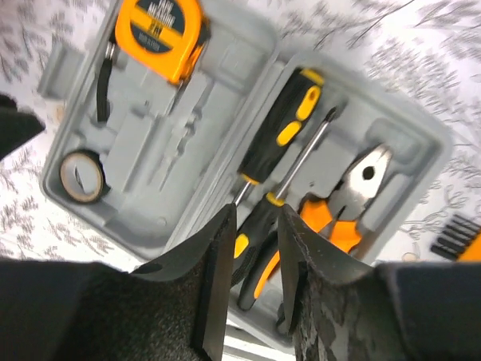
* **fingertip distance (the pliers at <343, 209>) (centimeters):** 9
